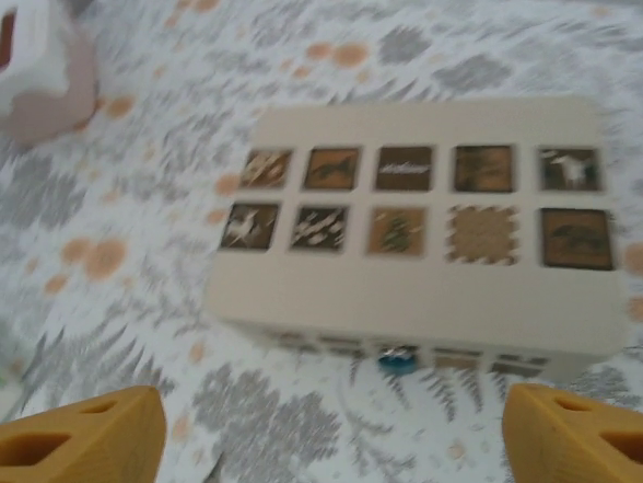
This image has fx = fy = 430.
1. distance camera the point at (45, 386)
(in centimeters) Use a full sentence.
The point at (45, 386) sits 37.8 cm from the camera.
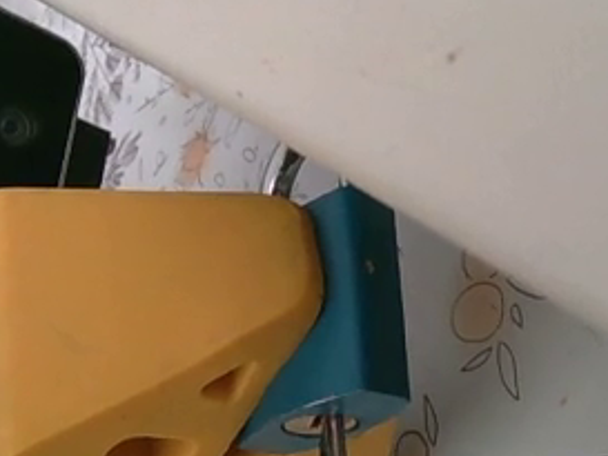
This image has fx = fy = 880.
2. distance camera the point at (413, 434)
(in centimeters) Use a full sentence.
The point at (413, 434) sits 16.2 cm from the camera.
